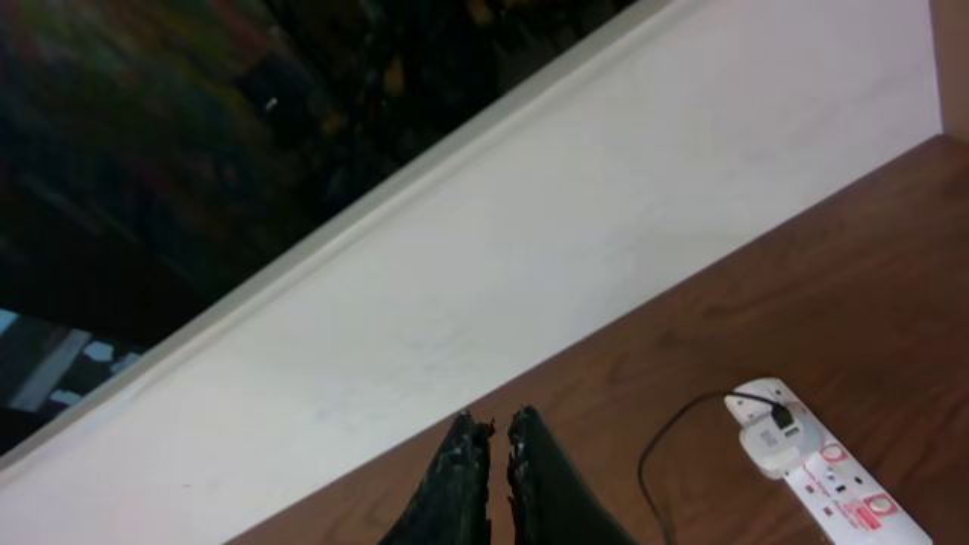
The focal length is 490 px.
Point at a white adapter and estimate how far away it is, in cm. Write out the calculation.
Position in the image: (778, 436)
Opposite edges: (752, 458), (812, 417)
Apparent span = √((812 - 752)² + (458 - 417)²) = 73 px
Actual span ≈ 7.2 cm
Depth = focal length · actual span / apparent span = 490 · 7.2 / 73 = 48.3 cm
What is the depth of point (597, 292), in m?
0.729
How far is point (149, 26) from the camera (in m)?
1.884
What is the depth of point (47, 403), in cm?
75.4
